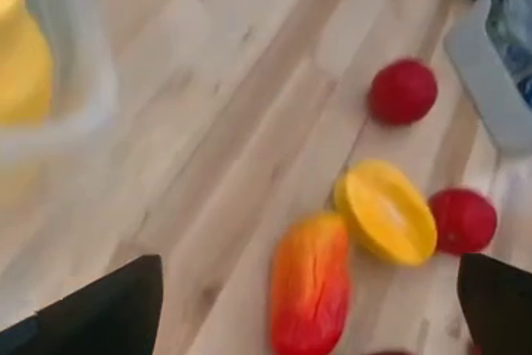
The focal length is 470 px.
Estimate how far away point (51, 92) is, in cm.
22.9
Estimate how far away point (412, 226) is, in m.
0.396
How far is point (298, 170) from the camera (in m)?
0.428
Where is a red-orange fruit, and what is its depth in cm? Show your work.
Pixel: (307, 284)
Opposite edges: (269, 287), (351, 287)
Apparent span = 351 - 269 = 82 px
True span ≈ 6.1 cm
Depth = focal length × true span / apparent span = 470 × 6.1 / 82 = 35.0 cm
